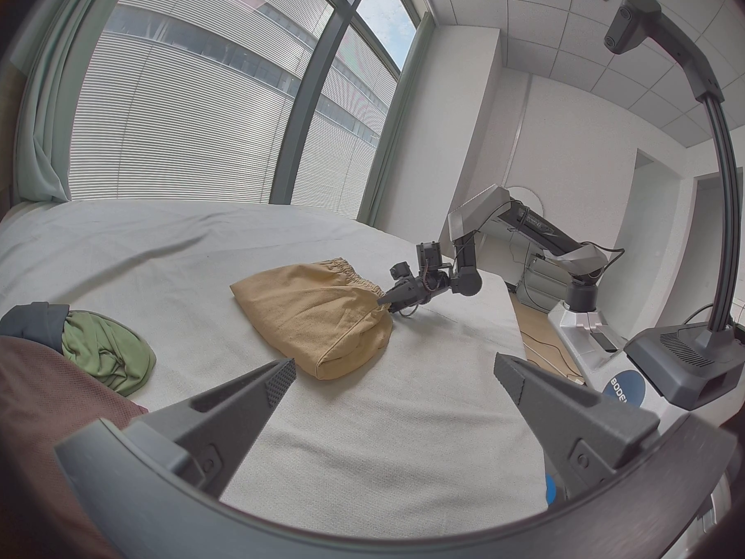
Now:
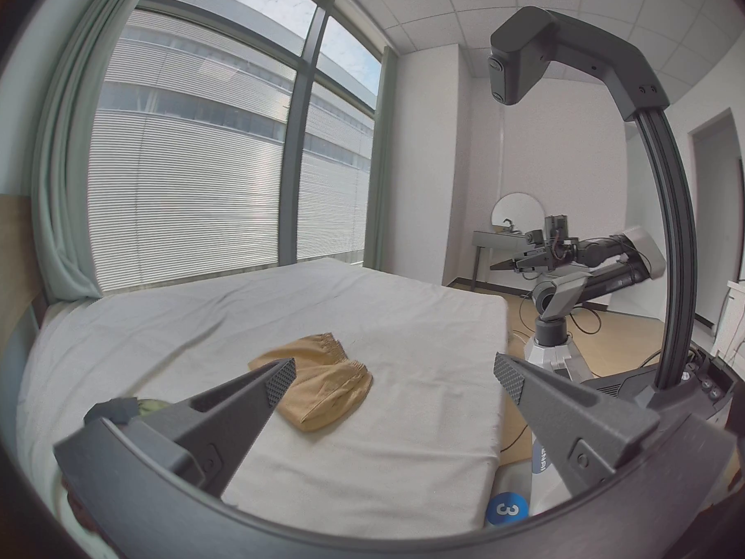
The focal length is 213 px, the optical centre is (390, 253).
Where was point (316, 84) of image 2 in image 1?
[350, 28]
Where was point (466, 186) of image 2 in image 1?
[473, 170]
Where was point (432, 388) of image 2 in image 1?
[462, 343]
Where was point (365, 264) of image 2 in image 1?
[362, 222]
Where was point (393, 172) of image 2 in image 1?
[405, 137]
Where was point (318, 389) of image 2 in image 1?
[338, 319]
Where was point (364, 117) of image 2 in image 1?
[387, 75]
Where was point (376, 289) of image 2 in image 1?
[378, 243]
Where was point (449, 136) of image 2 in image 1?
[470, 115]
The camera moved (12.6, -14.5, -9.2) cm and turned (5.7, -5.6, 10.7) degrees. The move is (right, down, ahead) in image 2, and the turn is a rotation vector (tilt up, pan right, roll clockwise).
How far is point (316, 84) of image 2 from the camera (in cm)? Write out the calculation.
In image 1: (350, 28)
Lens distortion: too large to triangulate
Depth by eye ≈ 152.9 cm
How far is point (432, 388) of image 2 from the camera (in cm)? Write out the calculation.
In image 1: (462, 343)
Lens distortion: too large to triangulate
Depth by eye ≈ 48.0 cm
